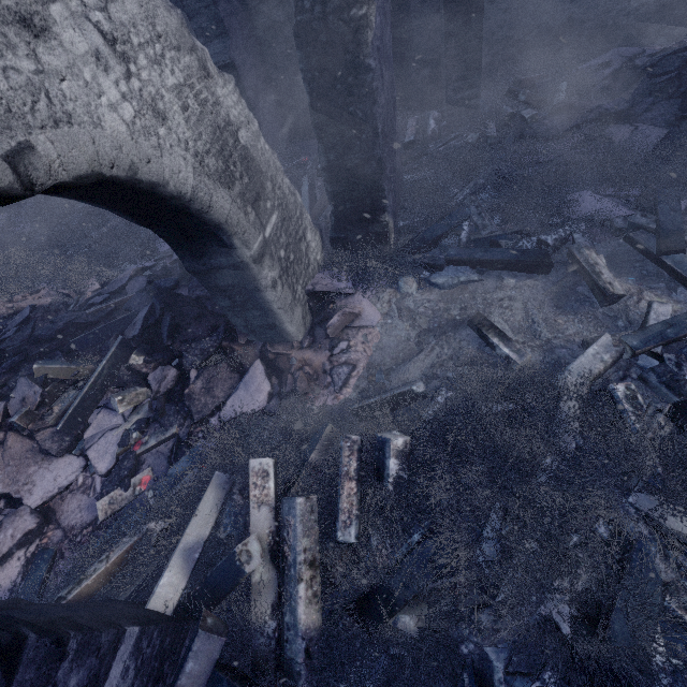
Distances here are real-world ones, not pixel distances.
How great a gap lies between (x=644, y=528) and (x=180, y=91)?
457cm

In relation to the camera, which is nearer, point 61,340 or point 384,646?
point 384,646

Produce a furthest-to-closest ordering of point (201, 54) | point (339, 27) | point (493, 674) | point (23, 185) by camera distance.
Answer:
1. point (339, 27)
2. point (201, 54)
3. point (493, 674)
4. point (23, 185)

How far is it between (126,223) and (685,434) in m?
9.65

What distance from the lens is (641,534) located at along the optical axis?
96.7 inches

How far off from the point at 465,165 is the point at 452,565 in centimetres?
539

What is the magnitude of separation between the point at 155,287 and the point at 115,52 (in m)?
3.39

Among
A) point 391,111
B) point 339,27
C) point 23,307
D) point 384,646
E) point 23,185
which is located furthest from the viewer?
point 23,307

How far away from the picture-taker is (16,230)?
9.33 meters

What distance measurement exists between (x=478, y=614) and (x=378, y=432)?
1507mm

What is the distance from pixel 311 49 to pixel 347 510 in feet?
15.4

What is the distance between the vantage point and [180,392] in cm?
448

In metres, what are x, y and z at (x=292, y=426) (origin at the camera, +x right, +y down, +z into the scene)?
(-0.56, 0.91, 3.75)

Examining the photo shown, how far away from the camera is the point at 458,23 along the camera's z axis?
18.3ft

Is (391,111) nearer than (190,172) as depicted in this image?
No

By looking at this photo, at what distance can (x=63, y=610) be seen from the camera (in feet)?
6.92

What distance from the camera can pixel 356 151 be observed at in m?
4.32

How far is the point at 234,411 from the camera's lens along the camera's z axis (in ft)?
13.0

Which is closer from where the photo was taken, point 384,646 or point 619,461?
point 384,646

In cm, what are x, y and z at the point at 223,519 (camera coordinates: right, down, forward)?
(-108, 158, 309)

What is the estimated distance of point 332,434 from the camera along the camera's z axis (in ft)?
11.4

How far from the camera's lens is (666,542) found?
235cm

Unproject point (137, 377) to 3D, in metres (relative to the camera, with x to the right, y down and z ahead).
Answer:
(-2.83, 0.47, 4.73)
